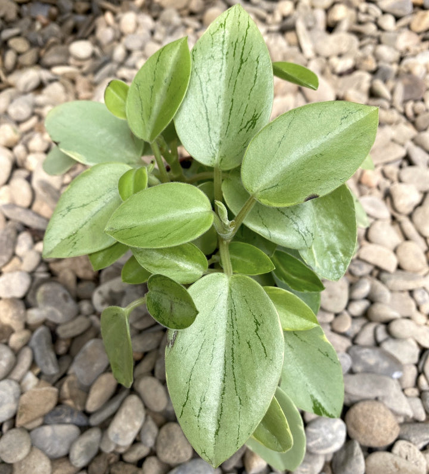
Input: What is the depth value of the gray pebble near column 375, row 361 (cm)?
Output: 44.2
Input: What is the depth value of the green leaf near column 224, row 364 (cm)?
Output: 30.6
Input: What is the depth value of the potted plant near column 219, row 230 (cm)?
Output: 33.1
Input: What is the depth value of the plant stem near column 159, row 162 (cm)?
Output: 36.1
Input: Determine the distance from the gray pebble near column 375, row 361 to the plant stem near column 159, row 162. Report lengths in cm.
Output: 20.9
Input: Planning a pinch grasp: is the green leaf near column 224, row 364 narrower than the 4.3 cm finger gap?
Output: no
